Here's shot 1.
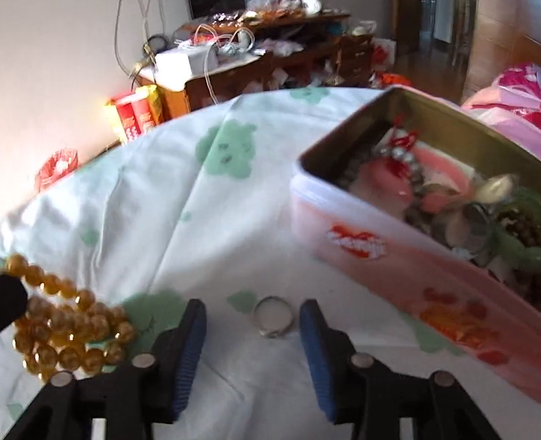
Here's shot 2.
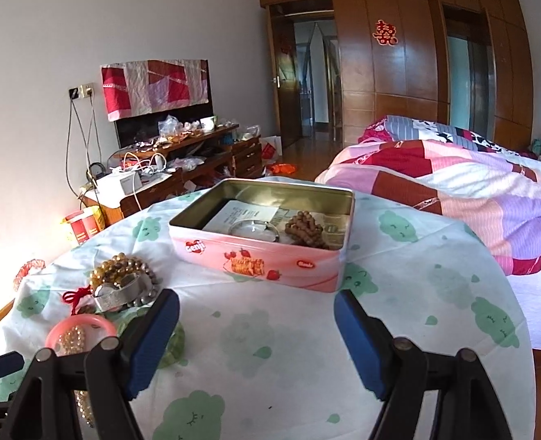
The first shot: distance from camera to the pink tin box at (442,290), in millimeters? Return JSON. {"result_mm": 98}
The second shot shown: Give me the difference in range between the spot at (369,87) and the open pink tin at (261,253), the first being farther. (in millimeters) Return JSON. {"result_mm": 2290}
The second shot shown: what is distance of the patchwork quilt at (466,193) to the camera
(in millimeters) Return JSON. {"result_mm": 499}
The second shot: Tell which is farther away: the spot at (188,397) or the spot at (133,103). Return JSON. {"result": "spot at (133,103)"}
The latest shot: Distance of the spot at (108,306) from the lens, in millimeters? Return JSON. {"result_mm": 202}
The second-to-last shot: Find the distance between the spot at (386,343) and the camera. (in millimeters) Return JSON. {"result_mm": 113}
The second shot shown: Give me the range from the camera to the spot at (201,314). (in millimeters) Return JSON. {"result_mm": 213}
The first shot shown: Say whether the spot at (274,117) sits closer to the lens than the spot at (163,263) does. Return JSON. {"result": false}
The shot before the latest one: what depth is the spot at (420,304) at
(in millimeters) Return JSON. {"result_mm": 111}
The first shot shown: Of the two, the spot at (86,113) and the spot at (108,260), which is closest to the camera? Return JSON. {"result": "spot at (108,260)"}
